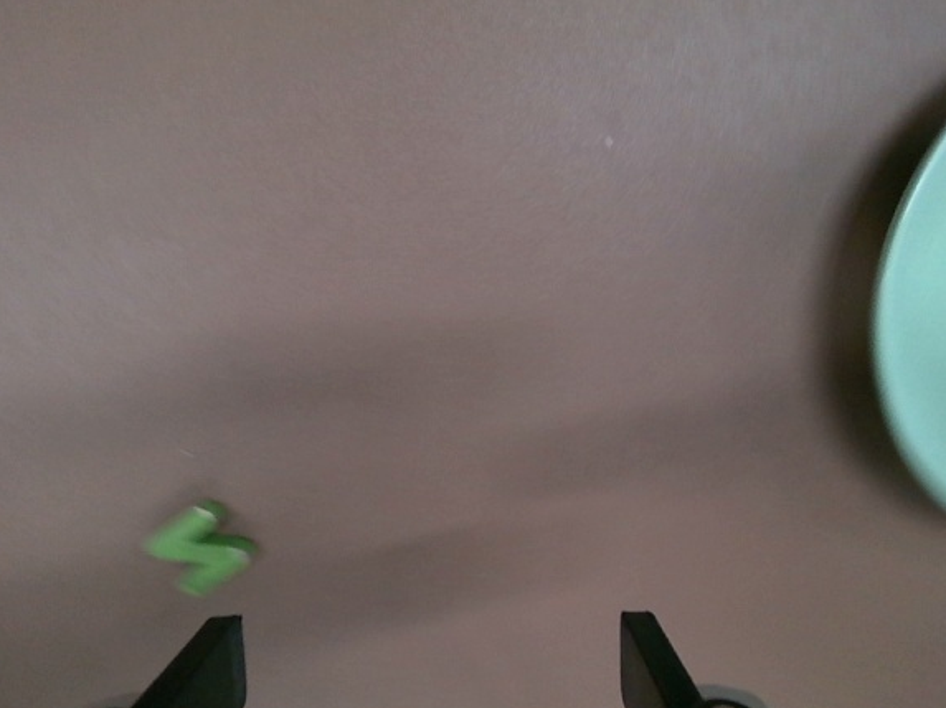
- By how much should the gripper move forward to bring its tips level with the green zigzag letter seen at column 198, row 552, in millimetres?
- 97 millimetres
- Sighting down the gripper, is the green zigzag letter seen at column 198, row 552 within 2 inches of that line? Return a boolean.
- False
